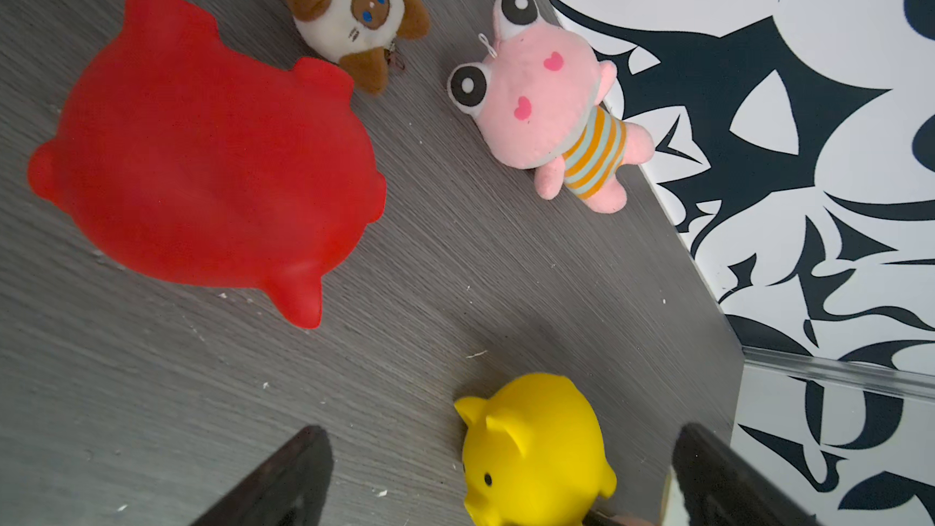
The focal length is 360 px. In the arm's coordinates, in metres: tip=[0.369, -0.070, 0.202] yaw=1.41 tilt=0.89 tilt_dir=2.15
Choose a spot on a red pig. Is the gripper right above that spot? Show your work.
Red pig: at (208, 154)
Going straight down, the gripper lands at: (302, 346)
Error right in the image ~ -0.058 m
Error up in the image ~ 0.082 m
Image right, in the arm's axes = (cos(yaw), sin(yaw)) = (cos(1.41), sin(1.41)) = (0.160, 0.987)
Image up, in the arm's axes = (-sin(yaw), cos(yaw)) = (-0.987, 0.160)
Move = error right * image right + error up * image up = -0.058 * (0.160, 0.987) + 0.082 * (-0.987, 0.160) = (-0.090, -0.044) m
Goal = tip + move = (0.369, -0.070) + (-0.090, -0.044) = (0.279, -0.114) m
Length of the move = sqrt((-0.090)**2 + (-0.044)**2) = 0.100 m
Lined up (within 0.02 m)? 0.100 >= 0.02, so no
